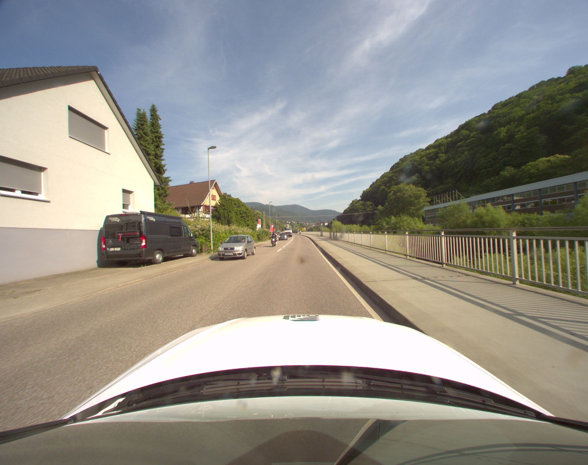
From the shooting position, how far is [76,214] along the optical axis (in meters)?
9.36

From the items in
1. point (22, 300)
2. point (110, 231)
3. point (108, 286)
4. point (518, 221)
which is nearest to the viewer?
point (22, 300)

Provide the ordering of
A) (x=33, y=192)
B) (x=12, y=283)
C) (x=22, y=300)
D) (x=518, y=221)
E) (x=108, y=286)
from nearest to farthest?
1. (x=22, y=300)
2. (x=108, y=286)
3. (x=12, y=283)
4. (x=33, y=192)
5. (x=518, y=221)

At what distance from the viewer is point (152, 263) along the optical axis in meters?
10.5

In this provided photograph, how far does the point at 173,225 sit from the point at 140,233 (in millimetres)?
2275

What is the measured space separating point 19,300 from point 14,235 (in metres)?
3.83

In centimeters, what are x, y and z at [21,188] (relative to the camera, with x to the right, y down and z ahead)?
(-967, -148, 769)

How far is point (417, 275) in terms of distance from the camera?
6088 mm

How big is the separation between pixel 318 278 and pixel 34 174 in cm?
1103

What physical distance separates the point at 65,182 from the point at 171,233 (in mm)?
4471

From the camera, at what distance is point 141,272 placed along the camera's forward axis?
28.3 ft

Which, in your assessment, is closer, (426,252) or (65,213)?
(426,252)

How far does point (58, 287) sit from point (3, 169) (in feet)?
15.1

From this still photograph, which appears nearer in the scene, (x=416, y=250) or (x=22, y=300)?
(x=22, y=300)

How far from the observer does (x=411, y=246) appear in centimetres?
914

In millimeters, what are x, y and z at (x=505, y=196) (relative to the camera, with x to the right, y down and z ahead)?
(56908, -9303, 60519)

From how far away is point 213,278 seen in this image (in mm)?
7489

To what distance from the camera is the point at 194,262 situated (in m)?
11.6

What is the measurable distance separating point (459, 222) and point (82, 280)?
54189 millimetres

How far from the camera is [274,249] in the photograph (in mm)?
19563

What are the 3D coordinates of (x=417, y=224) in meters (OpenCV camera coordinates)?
(33.35, -1.90, 61.43)

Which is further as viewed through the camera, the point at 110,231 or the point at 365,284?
the point at 110,231

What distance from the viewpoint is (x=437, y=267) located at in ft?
22.8
